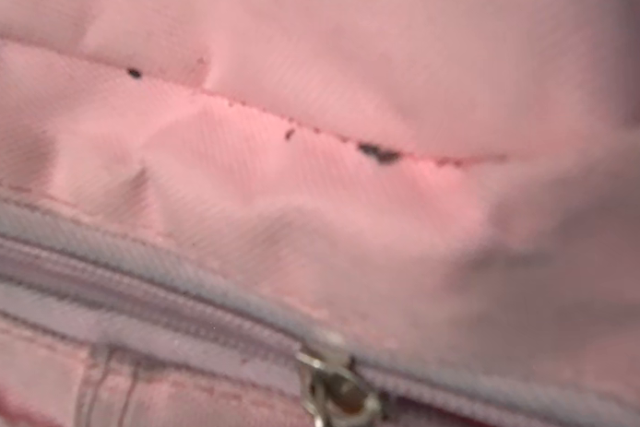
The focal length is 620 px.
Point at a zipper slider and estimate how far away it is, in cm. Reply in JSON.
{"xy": [339, 398], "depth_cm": 8.8}
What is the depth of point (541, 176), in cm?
6.9
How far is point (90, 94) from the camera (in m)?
0.098
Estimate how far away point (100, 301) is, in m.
0.101
